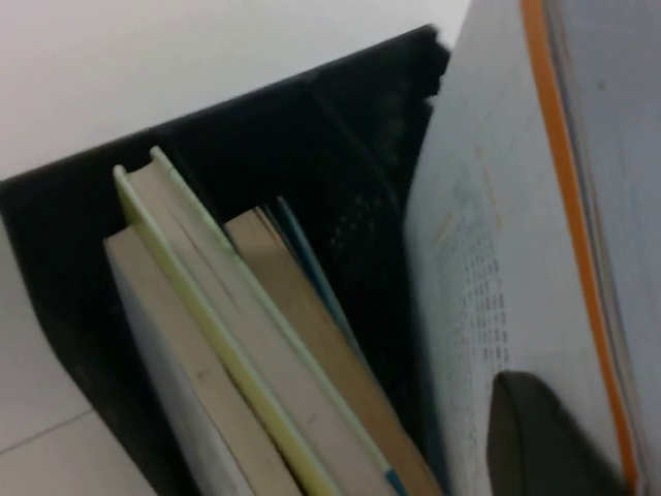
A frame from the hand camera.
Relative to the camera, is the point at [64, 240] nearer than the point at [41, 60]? yes
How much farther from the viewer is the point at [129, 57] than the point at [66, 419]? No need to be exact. around 8cm
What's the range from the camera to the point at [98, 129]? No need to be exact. around 54cm
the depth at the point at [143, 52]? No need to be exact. around 58cm
